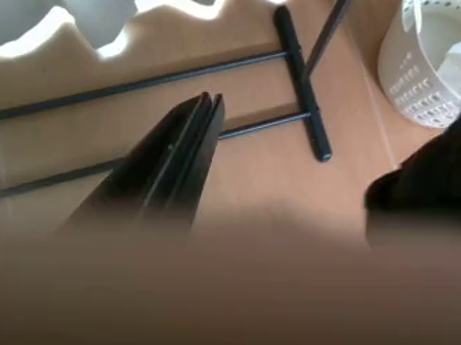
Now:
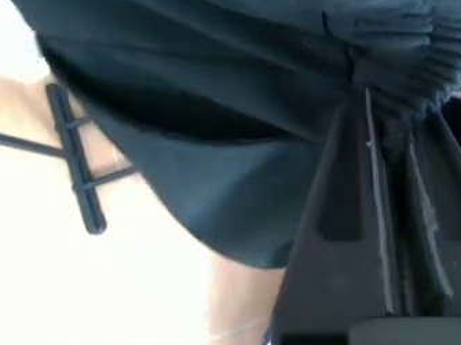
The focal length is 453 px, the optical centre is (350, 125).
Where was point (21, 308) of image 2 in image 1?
out of view
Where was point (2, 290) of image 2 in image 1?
out of view
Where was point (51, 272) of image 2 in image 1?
out of view
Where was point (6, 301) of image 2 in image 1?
out of view
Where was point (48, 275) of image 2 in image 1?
out of view
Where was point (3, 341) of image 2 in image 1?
out of view
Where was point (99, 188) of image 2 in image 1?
out of view
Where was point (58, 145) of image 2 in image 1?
out of view
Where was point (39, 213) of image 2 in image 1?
out of view
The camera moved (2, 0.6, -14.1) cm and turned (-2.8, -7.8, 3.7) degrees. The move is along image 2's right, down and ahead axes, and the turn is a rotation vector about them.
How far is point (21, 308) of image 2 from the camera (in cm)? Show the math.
In image 1: out of view, so can't triangulate
Estimated depth ≈ 107.0 cm
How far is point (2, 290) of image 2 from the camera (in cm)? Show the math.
In image 1: out of view, so can't triangulate
Estimated depth ≈ 107.8 cm
